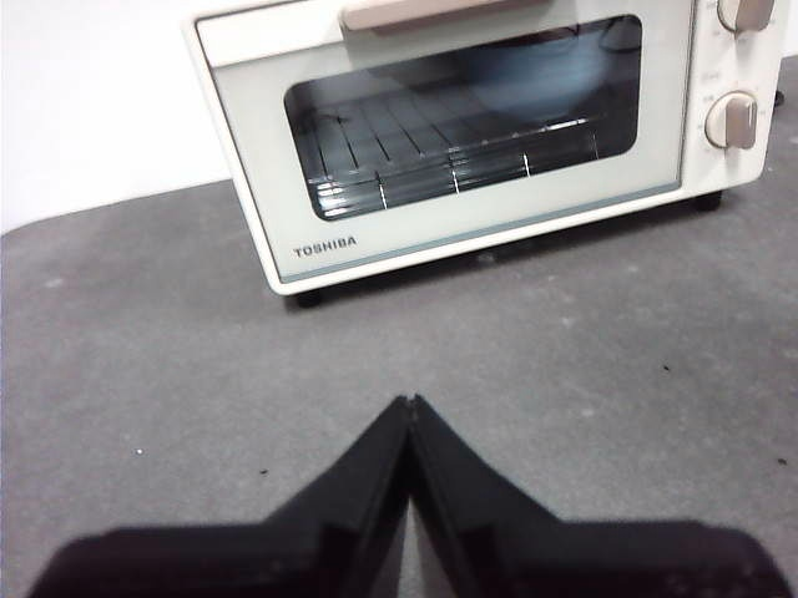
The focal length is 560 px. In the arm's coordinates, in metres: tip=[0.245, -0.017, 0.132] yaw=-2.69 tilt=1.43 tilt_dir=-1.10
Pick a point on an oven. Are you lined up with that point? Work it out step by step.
Oven: at (541, 137)
Spot straight below the gripper: below the image
Offset right in the image ~ 0.085 m
Offset up in the image ~ 0.279 m
Image right, in the arm's axes = (cos(yaw), sin(yaw)) = (cos(-2.69), sin(-2.69)) = (-0.900, -0.436)
Image up, in the arm's axes = (-sin(yaw), cos(yaw)) = (0.436, -0.900)
Move = offset right * image right + offset up * image up = 0.085 * (-0.900, -0.436) + 0.279 * (0.436, -0.900) = (0.045, -0.288) m
New position = tip + move = (0.245, -0.017) + (0.045, -0.288) = (0.290, -0.305) m
Distance to move = sqrt(0.045**2 + (-0.288)**2) = 0.291 m
Lined up (within 0.02 m)? 0.291 >= 0.02, so no
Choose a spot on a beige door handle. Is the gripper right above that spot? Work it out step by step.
Beige door handle: at (367, 19)
Spot straight below the gripper: below the image
Offset right in the image ~ -0.009 m
Offset up in the image ~ 0.227 m
Image right, in the arm's axes = (cos(yaw), sin(yaw)) = (cos(-2.69), sin(-2.69)) = (-0.900, -0.436)
Image up, in the arm's axes = (-sin(yaw), cos(yaw)) = (0.436, -0.900)
Move = offset right * image right + offset up * image up = -0.009 * (-0.900, -0.436) + 0.227 * (0.436, -0.900) = (0.107, -0.200) m
New position = tip + move = (0.245, -0.017) + (0.107, -0.200) = (0.352, -0.217) m
Distance to move = sqrt(0.107**2 + (-0.200)**2) = 0.227 m
Lined up (within 0.02 m)? 0.227 >= 0.02, so no
